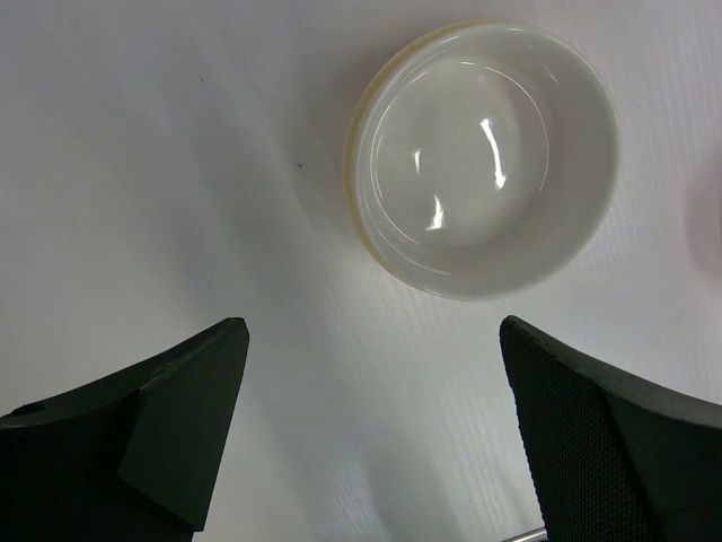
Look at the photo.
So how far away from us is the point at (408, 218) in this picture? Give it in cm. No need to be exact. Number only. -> 22
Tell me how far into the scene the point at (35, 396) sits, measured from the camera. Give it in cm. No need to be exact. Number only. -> 25
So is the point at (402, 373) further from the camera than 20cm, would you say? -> yes
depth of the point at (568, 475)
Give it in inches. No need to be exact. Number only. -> 4
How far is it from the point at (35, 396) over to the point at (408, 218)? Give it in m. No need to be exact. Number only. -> 0.24
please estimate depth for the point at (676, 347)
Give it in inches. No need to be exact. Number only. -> 11
